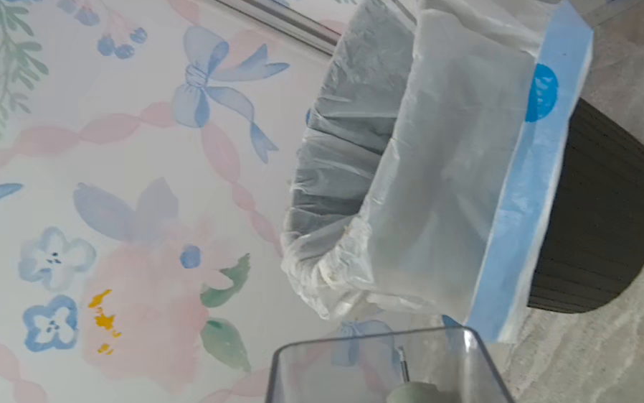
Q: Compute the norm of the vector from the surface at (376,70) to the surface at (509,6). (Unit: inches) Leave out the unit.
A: 7.8
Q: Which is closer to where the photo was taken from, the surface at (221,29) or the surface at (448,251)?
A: surface at (448,251)
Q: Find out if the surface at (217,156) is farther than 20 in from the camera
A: yep
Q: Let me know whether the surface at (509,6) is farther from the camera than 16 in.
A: nope
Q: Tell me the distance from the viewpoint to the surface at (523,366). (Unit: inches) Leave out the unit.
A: 19.2
